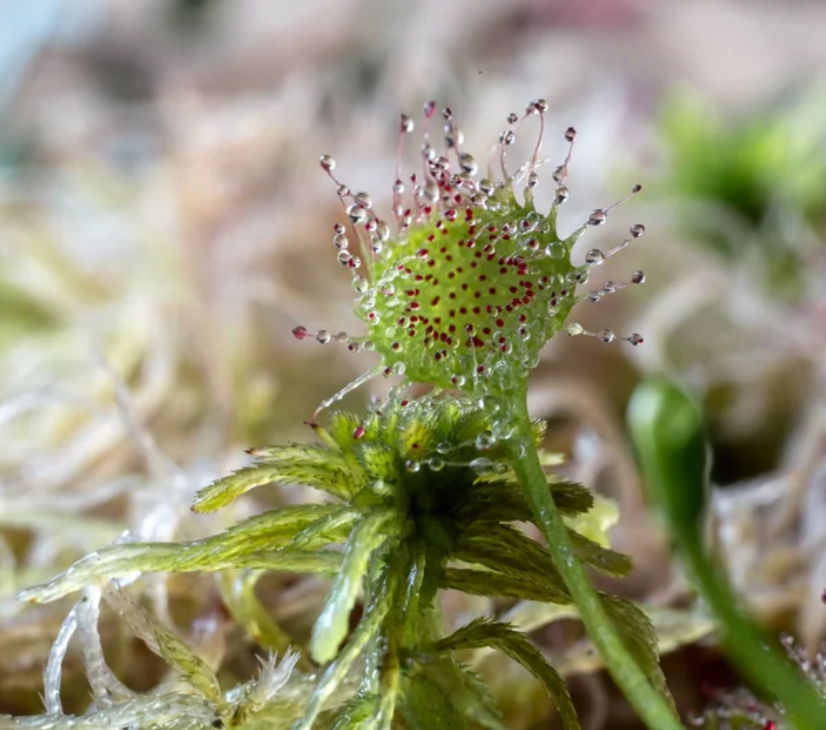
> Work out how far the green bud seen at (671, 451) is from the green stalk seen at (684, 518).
0.002 metres
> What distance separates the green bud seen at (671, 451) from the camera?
0.044 metres
